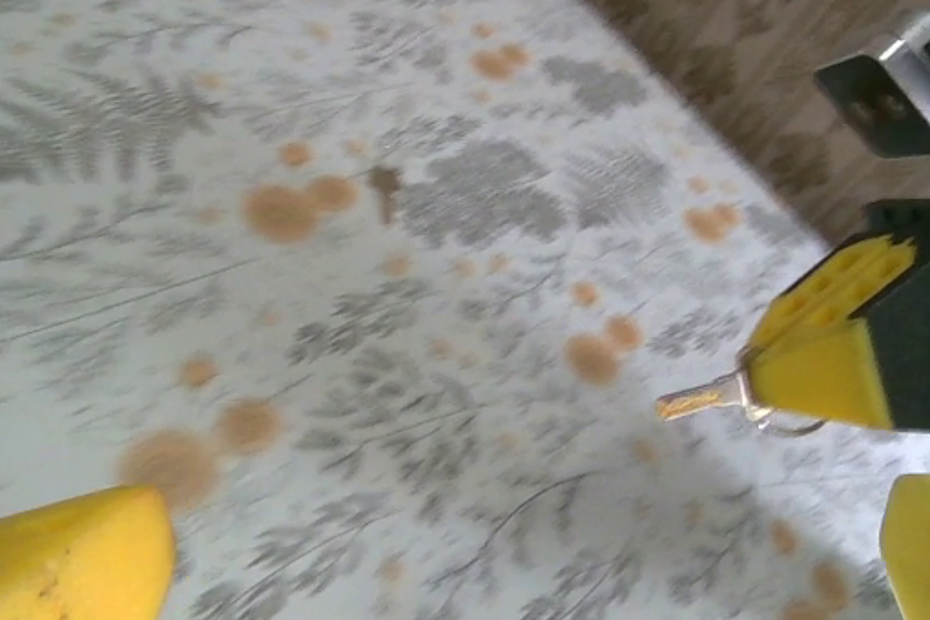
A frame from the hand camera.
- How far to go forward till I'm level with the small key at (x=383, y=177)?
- ~40.0 cm.
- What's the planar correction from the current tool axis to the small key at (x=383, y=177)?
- 9.3 cm to the left; 9.5 cm down.
